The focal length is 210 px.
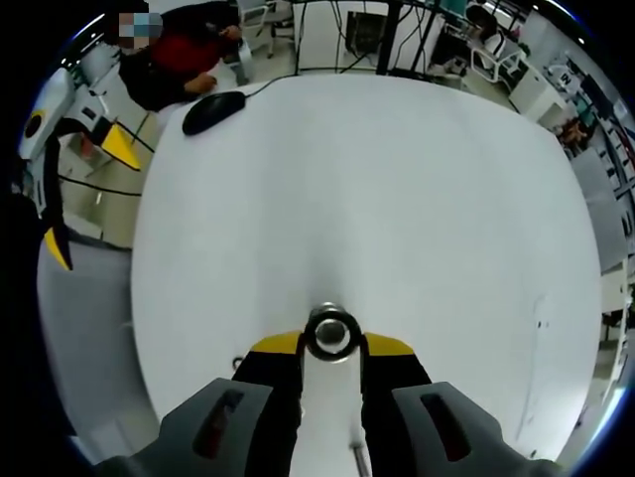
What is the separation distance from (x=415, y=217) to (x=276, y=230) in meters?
0.15

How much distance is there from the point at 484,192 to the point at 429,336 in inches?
8.27

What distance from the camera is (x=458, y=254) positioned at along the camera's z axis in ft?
0.67

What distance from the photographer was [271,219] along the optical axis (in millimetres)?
213

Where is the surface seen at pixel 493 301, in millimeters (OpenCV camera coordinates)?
(207, 71, 189)

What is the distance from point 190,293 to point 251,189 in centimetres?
13.6

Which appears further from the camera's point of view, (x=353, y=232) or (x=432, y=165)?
(x=432, y=165)

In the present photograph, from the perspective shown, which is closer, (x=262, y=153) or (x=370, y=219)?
(x=370, y=219)

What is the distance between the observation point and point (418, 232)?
0.21 metres

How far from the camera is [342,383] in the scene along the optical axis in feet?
0.56

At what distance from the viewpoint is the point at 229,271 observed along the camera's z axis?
199mm

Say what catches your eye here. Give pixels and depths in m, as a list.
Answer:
- large washer (331, 332): 0.123 m

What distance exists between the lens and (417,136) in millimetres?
248

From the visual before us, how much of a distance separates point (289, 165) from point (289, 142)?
0.121 ft

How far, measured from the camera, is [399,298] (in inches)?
7.59

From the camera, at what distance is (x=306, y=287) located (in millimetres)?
196

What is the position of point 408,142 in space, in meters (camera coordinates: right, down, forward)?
(0.112, -0.135, 0.244)

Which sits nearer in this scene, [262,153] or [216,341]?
[216,341]
